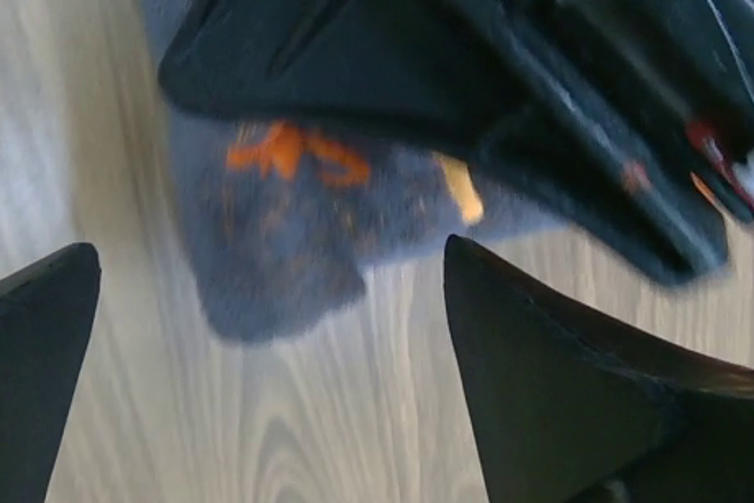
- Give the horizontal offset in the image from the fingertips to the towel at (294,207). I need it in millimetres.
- Right by 6 mm
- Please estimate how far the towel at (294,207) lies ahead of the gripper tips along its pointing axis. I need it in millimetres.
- 23 mm
